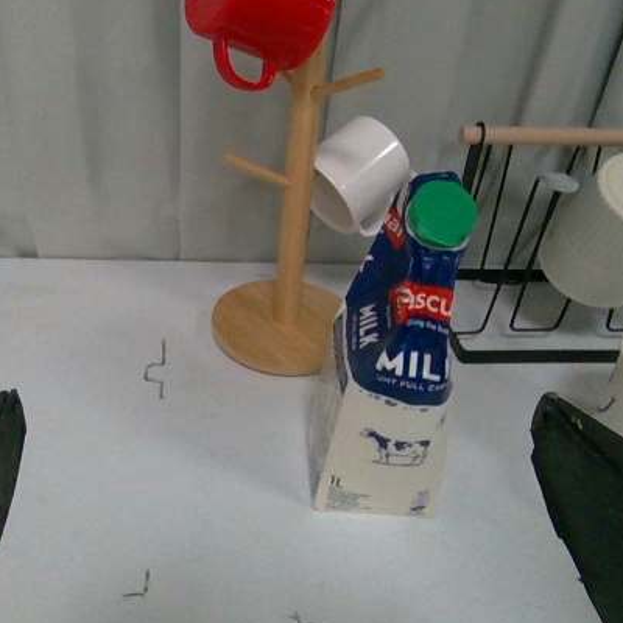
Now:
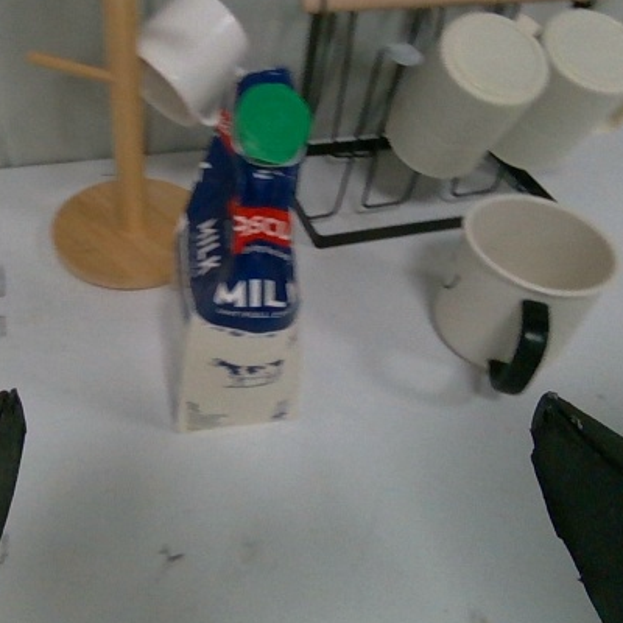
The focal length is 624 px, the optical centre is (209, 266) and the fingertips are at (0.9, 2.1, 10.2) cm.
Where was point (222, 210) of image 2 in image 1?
[383, 296]
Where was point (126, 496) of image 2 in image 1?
[262, 557]
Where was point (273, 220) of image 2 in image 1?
[436, 297]
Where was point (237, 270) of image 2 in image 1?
[399, 340]
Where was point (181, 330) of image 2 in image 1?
[334, 401]
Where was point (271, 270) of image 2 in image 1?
[431, 344]
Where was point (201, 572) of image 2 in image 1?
out of view
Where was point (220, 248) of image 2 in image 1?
[378, 327]
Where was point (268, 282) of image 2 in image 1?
[426, 356]
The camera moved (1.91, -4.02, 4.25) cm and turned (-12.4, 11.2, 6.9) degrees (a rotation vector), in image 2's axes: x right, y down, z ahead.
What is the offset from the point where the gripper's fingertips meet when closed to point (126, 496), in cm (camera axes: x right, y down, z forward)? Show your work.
Match in image 1: (262, 557)
Lens distortion: small
Corrected for the turn = (262, 557) rotated by (12.4, -11.2, -6.9) degrees = (164, 404)
Disparity in y = 404 - 496 = -92 px
Pixels from centre = 404 - 266 = 138 px
Depth = (focal length × move down - pixels from centre × move ahead) / disparity = (624 × (-4.02) - 138 × 4.25) / (-92) = (-2508.48 - 586.5) / (-92) = -3094.98 / (-92) = 33.6 cm
Right of the camera = (x - centre x) × depth / focal length = (126 - 209) × 33.6 / 624 = -4.5 cm
Down from the camera = (y - centre y) × depth / focal length = (496 - 266) × 33.6 / 624 = 12.4 cm
Offset = (right, down, depth) - fingertips = (-4.5, 12.4, 33.6) - (0.9, 2.1, 10.2) = (-5.4, 10.3, 23.4) cm
Is that point where the fingertips would close? no
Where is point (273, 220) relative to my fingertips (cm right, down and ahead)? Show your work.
Match in image 1: (436, 297)
Lens distortion: small
Corrected for the turn = (436, 297) rotated by (12.4, -11.2, -6.9) degrees = (302, 143)
Disparity in y = 143 - 220 = -77 px
Pixels from centre = 143 - 266 = -123 px
Depth = (focal length × move down - pixels from centre × move ahead) / disparity = (624 × (-4.02) - (-123) × 4.25) / (-77) = (-2508.48 - (-522.75)) / (-77) = -1985.73 / (-77) = 25.8 cm
Right of the camera = (x - centre x) × depth / focal length = (273 - 209) × 25.8 / 624 = 2.6 cm
Down from the camera = (y - centre y) × depth / focal length = (220 - 266) × 25.8 / 624 = -1.9 cm
Offset = (right, down, depth) - fingertips = (2.6, -1.9, 25.8) - (0.9, 2.1, 10.2) = (1.7, -4.0, 15.6) cm
Is that point where the fingertips would close? no
